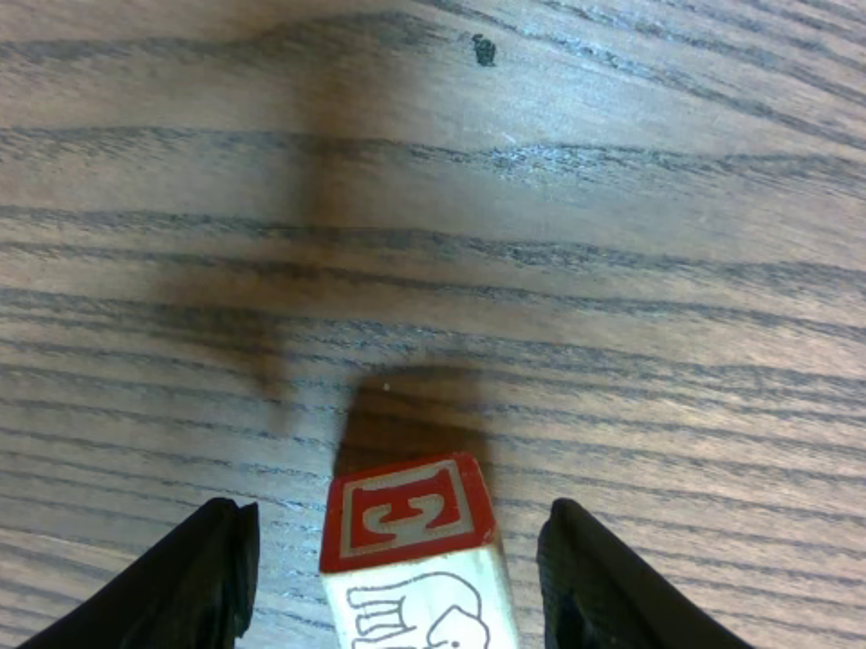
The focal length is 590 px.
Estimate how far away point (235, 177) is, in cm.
10.4
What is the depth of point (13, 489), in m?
0.122
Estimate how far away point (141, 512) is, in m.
0.124
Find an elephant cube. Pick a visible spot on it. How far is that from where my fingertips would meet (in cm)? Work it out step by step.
Where the fingertips would meet: pixel (373, 533), depth ≈ 9.5 cm
Elephant cube: pixel (415, 577), depth ≈ 9.1 cm
Ahead = object depth - fingertip depth = 9.1 - 9.5 = -0.4 cm
Right of the fingertips ≈ 0.7 cm
Down from the fingertips ≈ 0.6 cm
Total distance = sqrt(ahead^2 + right^2 + down^2) = sqrt((-0.4)^2 + 0.7^2 + 0.6^2) = 1.0 cm
